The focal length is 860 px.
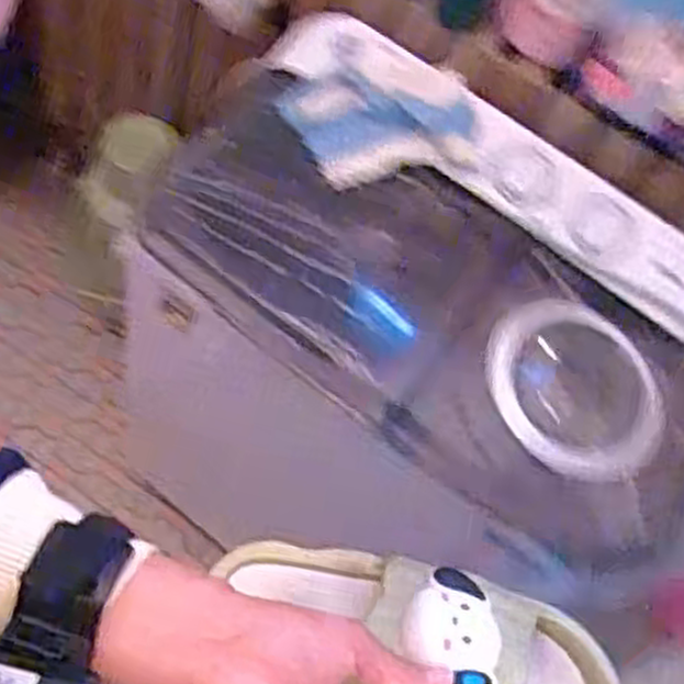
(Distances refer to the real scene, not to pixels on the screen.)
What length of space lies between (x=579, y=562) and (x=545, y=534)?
3.4 cm

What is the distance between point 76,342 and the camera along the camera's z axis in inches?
56.78

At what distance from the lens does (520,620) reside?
1.541 ft

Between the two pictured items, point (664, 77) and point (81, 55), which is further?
point (81, 55)

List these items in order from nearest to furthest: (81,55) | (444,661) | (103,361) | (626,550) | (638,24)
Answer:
(444,661) < (626,550) < (638,24) < (81,55) < (103,361)

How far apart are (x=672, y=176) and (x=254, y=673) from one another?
2.478 ft

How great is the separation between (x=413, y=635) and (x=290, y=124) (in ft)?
1.85

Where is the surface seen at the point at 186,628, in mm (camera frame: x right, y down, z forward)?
(-63, 115, 356)

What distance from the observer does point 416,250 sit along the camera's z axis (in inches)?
32.63

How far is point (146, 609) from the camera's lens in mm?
356

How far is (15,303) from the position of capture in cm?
142.3

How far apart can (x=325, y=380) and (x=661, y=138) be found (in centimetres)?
44.3

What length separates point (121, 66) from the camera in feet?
3.74

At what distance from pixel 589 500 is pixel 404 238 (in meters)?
0.29

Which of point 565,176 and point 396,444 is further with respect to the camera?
point 565,176

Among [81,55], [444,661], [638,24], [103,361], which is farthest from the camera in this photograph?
[103,361]

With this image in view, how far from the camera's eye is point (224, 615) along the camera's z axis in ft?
1.19

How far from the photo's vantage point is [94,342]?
4.718 ft

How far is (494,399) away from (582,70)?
36.6 cm

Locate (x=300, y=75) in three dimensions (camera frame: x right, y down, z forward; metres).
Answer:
(-0.043, -0.275, 0.871)

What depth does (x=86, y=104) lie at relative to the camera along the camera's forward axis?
122.0 cm

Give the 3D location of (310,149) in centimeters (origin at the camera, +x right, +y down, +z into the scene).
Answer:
(-3.1, -19.1, 84.3)

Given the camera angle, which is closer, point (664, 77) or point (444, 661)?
point (444, 661)
